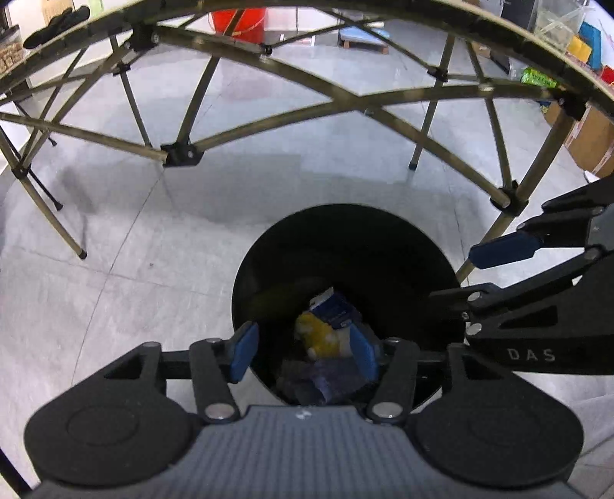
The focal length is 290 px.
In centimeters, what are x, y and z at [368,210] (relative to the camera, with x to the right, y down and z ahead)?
(7.0, -5.1, 30.3)

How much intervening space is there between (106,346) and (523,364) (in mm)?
645

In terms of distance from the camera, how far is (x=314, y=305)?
45.5 centimetres

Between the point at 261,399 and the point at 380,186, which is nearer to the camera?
the point at 261,399

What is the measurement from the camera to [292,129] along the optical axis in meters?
0.839

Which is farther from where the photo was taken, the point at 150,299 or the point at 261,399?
the point at 150,299

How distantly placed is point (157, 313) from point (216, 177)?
1.267 ft

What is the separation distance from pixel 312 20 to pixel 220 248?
150.7cm

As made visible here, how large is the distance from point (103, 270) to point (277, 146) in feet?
1.902

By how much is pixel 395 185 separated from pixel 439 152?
0.499 metres

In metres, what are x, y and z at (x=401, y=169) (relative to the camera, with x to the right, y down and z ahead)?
(0.277, -0.250, 0.754)

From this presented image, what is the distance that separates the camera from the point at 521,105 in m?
1.203

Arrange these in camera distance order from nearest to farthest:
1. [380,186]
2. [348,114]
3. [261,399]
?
[261,399] < [380,186] < [348,114]

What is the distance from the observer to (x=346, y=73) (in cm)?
112.0

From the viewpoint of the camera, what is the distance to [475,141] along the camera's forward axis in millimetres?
874

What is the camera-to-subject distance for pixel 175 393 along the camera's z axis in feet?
1.440

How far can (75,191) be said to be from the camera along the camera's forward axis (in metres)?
0.710

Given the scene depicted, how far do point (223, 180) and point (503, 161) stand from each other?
2.076 ft

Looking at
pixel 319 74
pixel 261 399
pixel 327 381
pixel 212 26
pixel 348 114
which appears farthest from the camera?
pixel 212 26

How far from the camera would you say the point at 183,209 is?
2.167 feet

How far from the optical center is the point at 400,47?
45.4cm

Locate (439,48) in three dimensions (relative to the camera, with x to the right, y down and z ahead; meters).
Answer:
(1.119, -1.718, 1.694)

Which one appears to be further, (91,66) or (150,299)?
(91,66)
